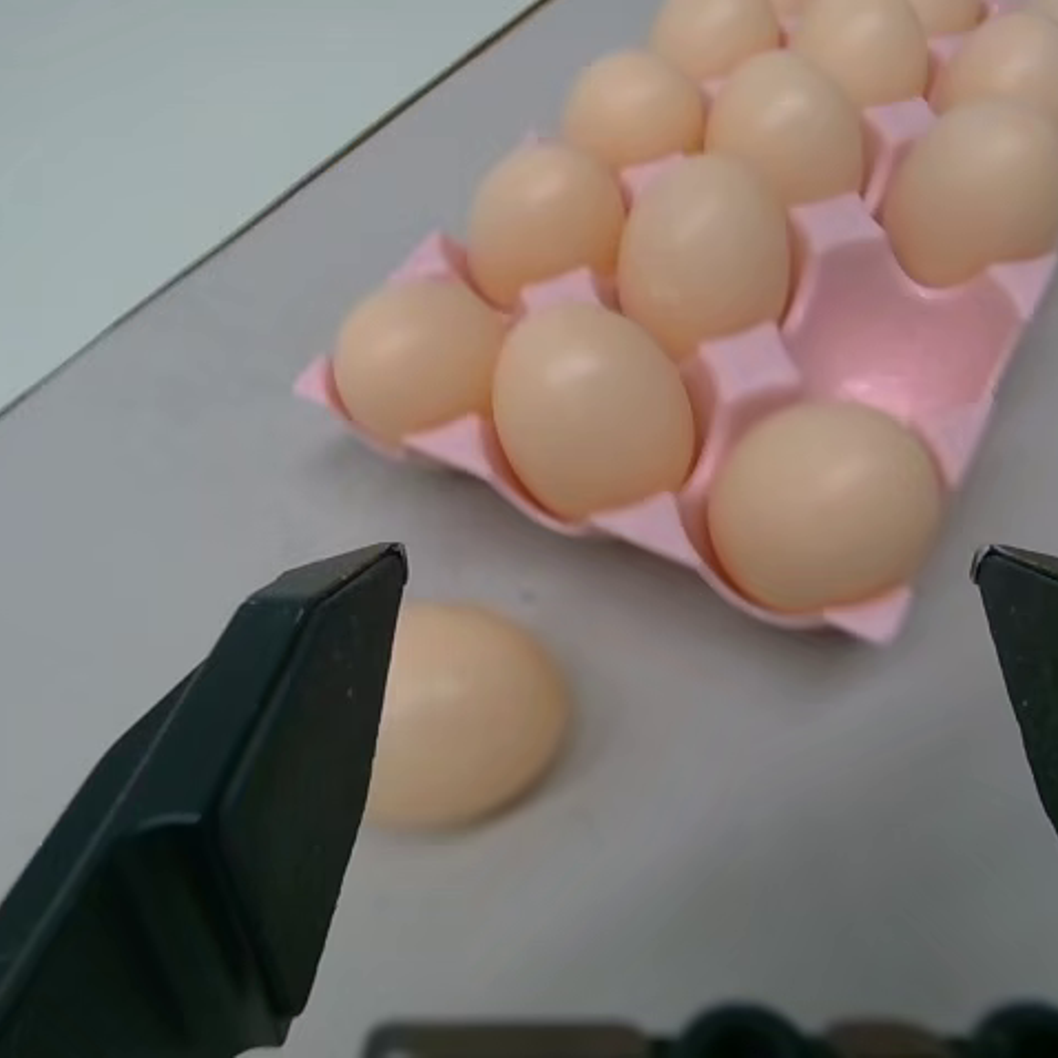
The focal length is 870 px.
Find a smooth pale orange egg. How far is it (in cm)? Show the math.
Pixel: (782, 118)
Edge pixels: (727, 84), (862, 176)
Size in the image = √((862 - 727)² + (176 - 84)²) = 163 px
Real size ≈ 3.9 cm
Depth = focal length · real size / size in the image = 870 · 3.9 / 163 = 20.8 cm
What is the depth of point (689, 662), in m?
0.173
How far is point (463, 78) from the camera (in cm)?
31.1
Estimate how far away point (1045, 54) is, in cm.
20.4
